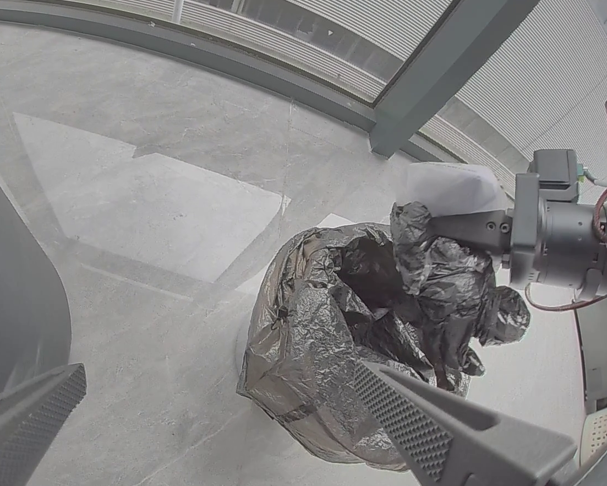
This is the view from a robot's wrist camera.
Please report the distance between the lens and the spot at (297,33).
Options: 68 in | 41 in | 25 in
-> 25 in
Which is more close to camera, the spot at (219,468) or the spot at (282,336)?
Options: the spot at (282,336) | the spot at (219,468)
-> the spot at (282,336)
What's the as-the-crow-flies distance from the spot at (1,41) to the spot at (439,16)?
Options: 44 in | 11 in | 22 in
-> 44 in
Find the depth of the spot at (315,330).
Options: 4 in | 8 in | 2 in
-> 8 in
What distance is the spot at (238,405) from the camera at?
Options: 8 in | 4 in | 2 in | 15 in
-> 15 in
